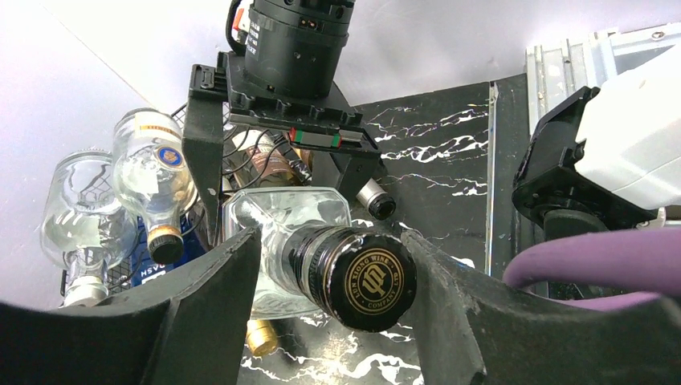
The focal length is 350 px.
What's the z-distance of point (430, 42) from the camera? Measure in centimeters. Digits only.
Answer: 49.3
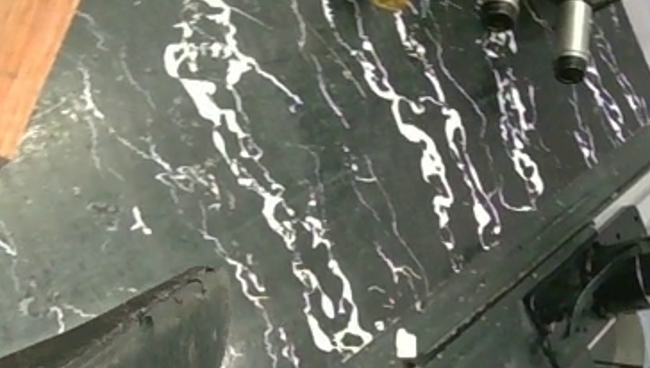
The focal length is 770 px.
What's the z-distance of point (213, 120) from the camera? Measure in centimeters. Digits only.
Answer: 47.2
